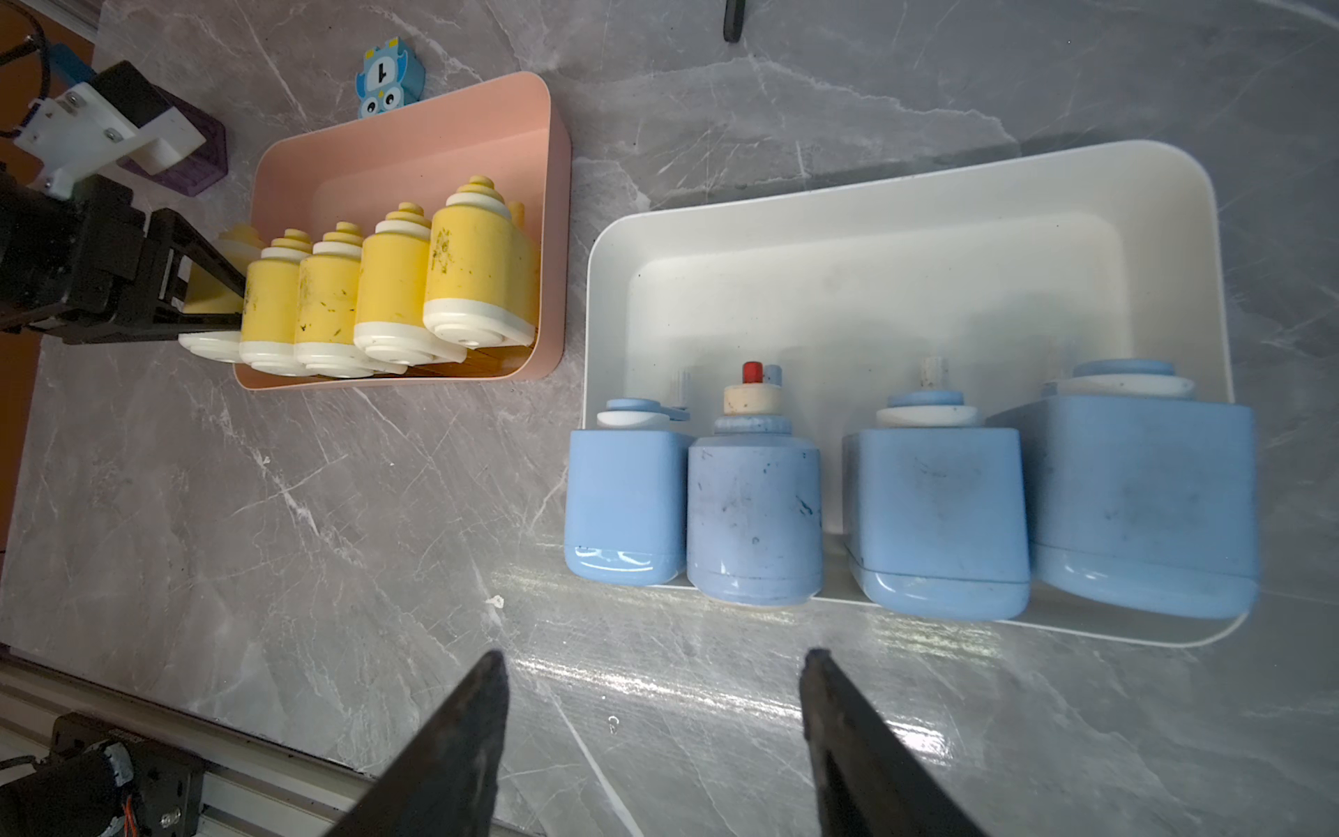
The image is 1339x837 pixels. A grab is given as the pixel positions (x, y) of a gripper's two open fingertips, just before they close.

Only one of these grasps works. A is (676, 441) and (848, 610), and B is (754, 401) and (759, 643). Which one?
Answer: B

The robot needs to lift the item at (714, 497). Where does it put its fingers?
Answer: [[736, 407], [759, 640]]

